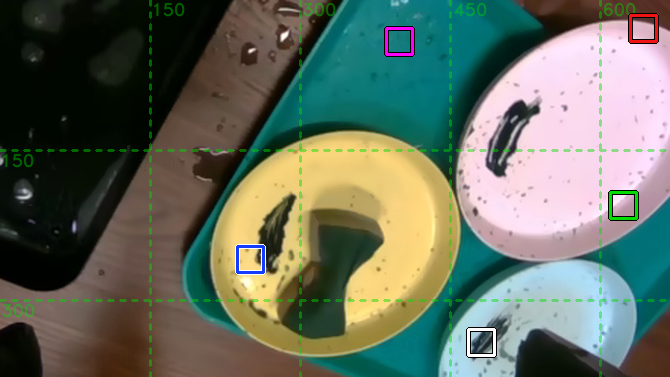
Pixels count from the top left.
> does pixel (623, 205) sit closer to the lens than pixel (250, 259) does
No.
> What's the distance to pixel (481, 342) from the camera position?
Around 45.7 centimeters.
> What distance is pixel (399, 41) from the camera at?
Around 33.3 centimeters.
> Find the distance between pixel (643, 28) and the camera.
Around 33.7 centimeters.
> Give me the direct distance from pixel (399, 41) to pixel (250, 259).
Around 18.7 centimeters.
